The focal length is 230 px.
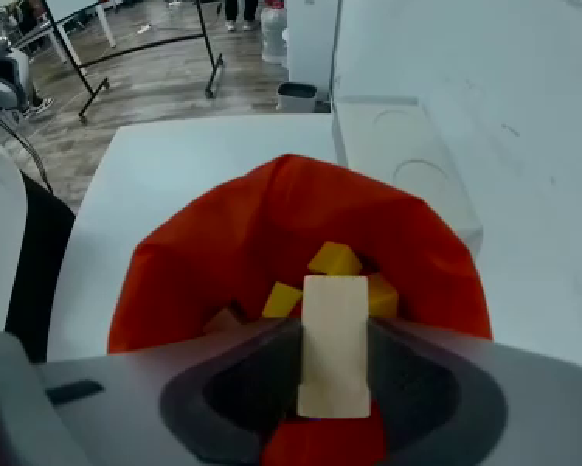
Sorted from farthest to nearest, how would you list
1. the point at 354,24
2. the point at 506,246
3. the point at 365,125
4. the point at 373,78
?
the point at 354,24, the point at 373,78, the point at 365,125, the point at 506,246

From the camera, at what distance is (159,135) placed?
1.320 ft

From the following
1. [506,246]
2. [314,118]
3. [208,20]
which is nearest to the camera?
[506,246]

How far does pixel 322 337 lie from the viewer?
11.3cm

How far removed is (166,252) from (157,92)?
215.7 cm

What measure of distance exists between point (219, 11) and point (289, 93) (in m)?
2.469

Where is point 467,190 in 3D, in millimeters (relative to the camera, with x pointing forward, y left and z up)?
(216, -200, 45)

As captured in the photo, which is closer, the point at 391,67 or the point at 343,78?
the point at 391,67

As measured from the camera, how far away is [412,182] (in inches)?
9.48

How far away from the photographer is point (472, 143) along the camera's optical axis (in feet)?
0.648

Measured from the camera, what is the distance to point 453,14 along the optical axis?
17.4cm

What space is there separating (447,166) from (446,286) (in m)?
0.210

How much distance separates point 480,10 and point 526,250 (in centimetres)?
25.7

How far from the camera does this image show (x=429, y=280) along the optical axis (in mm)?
113

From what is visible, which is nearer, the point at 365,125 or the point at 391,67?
the point at 365,125

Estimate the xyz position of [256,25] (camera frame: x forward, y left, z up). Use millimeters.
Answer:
(1995, 461, 2215)

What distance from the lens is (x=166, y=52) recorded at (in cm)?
192.9

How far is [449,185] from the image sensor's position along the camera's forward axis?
230 mm

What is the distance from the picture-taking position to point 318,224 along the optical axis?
131 millimetres

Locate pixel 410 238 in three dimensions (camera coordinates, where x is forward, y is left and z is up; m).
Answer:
(0.112, -0.062, -0.004)

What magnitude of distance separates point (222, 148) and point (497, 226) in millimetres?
398

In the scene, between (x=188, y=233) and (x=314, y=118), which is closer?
(x=188, y=233)
